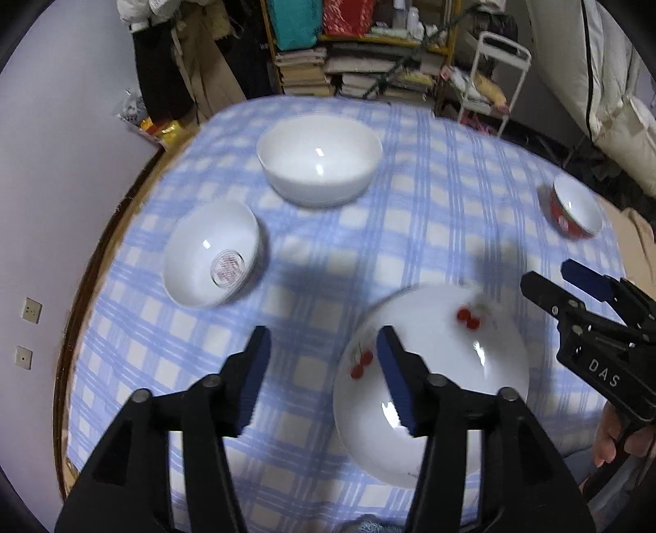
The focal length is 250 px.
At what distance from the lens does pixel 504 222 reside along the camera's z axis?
10.47 inches

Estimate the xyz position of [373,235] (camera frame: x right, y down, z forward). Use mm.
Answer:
(52, -34, 266)

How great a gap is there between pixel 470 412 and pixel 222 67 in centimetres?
111.2

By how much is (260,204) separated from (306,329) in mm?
157

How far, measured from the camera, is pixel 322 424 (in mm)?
196

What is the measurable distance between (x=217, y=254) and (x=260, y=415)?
0.579 ft

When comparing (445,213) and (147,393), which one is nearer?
(147,393)

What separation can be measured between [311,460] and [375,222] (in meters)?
0.253

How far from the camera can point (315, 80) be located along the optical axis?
0.804m

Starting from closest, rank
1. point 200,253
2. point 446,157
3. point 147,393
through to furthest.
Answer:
1. point 147,393
2. point 200,253
3. point 446,157

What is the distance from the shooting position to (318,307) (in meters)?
0.242

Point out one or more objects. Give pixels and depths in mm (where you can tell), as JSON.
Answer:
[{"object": "cherry plate", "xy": [443, 369]}, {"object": "large white bowl", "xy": [320, 160], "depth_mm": 305}, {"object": "red-patterned bowl", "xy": [213, 258], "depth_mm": 267}, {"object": "bench", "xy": [431, 197], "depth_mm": 282}]

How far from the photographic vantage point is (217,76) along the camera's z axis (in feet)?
2.342

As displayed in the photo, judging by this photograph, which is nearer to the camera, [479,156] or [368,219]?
[368,219]

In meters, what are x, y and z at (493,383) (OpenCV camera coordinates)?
(0.167, 0.115, 0.189)

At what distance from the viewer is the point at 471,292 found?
8.21 inches

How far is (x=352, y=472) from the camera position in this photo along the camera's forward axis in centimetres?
17.6

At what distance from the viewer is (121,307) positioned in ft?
0.847
